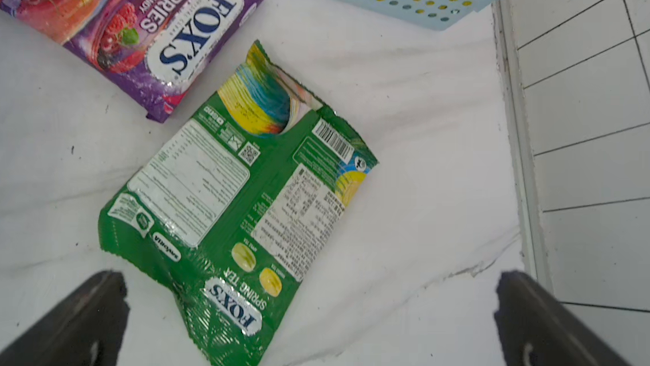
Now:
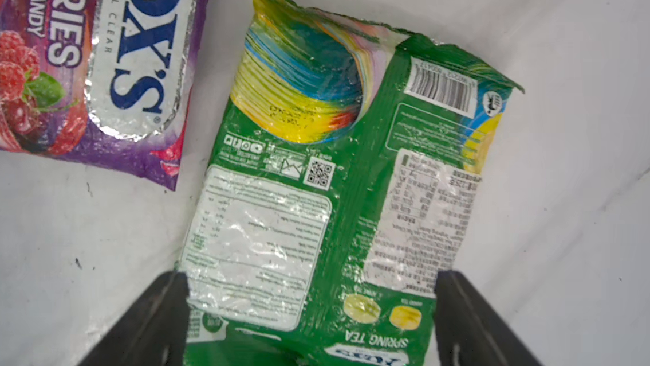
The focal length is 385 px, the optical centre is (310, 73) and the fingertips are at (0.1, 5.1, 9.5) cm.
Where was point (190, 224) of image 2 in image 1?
[162, 146]
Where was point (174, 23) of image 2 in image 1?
[207, 39]
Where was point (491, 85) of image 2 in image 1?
[361, 155]
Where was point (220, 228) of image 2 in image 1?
[179, 155]
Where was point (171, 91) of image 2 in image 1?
[190, 68]
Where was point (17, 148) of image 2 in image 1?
[93, 58]
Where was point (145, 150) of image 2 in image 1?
[159, 92]
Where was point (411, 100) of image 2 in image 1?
[314, 137]
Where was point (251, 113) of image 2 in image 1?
[225, 101]
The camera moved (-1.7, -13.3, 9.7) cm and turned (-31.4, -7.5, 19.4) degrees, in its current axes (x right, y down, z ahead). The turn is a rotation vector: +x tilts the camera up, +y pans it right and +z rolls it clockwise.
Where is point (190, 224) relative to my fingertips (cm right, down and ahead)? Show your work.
In image 1: (162, 146)
Lens distortion: small
Without the rotation = (162, 146) rotated by (31.4, 7.5, -19.4) degrees = (211, -29)
Parallax in y = -29 − 224 = -253 px
Pixels from centre = -29 − 73 = -102 px
Depth = (focal length × move down − pixels from centre × move ahead) / parallax = (385 × (-13.3) − (-102) × 9.7) / (-253) = (-5120.5 − (-989.4)) / (-253) = -4131.1 / (-253) = 16.3 cm
Right of the camera ≈ -5.1 cm
Down from the camera ≈ 5.9 cm
Offset = (right, down, depth) − fingertips = (-5.1, 5.9, 16.3) − (0.1, 5.1, 9.5) = (-5.2, 0.8, 6.8) cm
Between the fingers? no
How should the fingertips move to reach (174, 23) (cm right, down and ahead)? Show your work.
In image 1: (207, 39)
Lens distortion: small
Without the rotation = (207, 39) rotated by (31.4, 7.5, -19.4) degrees = (198, -163)
Parallax in y = -163 − 23 = -186 px
Pixels from centre = -163 − 73 = -236 px
Depth = (focal length × move down − pixels from centre × move ahead) / parallax = (385 × (-13.3) − (-236) × 9.7) / (-186) = (-5120.5 − (-2289.2)) / (-186) = -2831.3 / (-186) = 15.2 cm
Right of the camera ≈ -5.4 cm
Down from the camera ≈ -1.8 cm
Offset = (right, down, depth) − fingertips = (-5.4, -1.8, 15.2) − (0.1, 5.1, 9.5) = (-5.5, -6.9, 5.7) cm
Between the fingers? no
